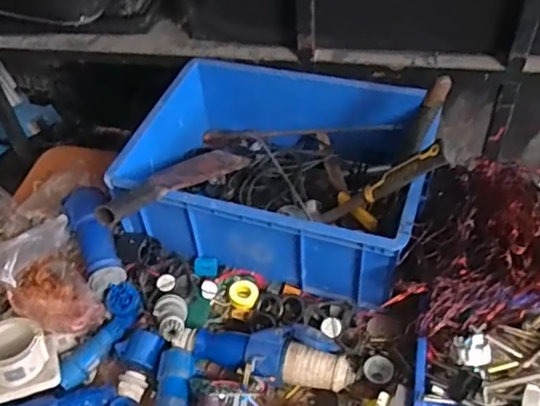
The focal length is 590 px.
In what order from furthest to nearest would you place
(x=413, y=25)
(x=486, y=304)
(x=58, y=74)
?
(x=58, y=74)
(x=413, y=25)
(x=486, y=304)

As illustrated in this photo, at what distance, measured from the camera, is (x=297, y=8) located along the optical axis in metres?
1.06

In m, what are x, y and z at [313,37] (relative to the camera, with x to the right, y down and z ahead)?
(0.080, -0.302, 1.094)

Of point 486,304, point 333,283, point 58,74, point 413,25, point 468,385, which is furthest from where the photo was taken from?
point 58,74

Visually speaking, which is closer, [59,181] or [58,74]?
[59,181]

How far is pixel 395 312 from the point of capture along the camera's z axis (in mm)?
941

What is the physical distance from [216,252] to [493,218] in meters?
0.44

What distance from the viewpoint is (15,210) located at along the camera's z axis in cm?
113.3

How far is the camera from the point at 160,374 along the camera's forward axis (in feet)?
2.81

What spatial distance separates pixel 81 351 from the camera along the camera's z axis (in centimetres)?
90.3

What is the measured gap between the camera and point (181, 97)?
109.2cm

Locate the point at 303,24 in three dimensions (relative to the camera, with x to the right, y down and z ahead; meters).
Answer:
(0.061, -0.322, 1.079)

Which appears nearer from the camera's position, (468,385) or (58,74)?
(468,385)

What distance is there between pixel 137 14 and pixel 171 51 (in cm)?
11.2

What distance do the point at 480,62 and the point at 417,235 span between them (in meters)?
0.44

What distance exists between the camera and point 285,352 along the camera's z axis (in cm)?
83.6

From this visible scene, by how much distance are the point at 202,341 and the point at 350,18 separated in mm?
624

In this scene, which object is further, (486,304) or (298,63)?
(298,63)

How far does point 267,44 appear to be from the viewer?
114.8cm

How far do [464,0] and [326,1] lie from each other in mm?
235

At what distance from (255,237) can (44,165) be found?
54.3cm

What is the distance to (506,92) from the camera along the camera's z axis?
1112 millimetres

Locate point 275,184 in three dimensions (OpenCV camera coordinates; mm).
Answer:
(11, -34, 1108)
